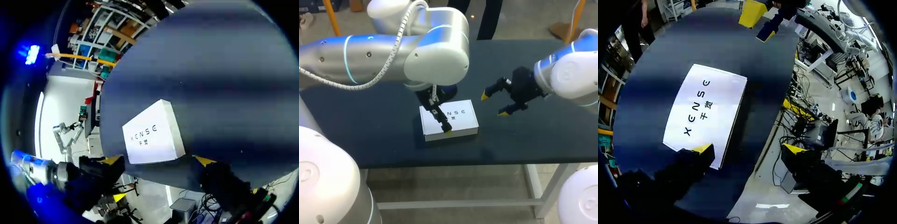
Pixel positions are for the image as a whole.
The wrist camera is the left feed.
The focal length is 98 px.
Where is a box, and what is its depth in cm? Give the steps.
Pixel: (149, 135)
Opposite edges: (144, 109), (158, 162)
Apparent size = √((158 - 144)² + (162 - 109)²) = 55 px
Actual size ≈ 14.8 cm
Depth = focal length · actual size / apparent size = 98 · 14.8 / 55 = 26.4 cm
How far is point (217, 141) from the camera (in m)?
0.17
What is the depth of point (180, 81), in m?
0.24
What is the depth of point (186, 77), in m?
0.23
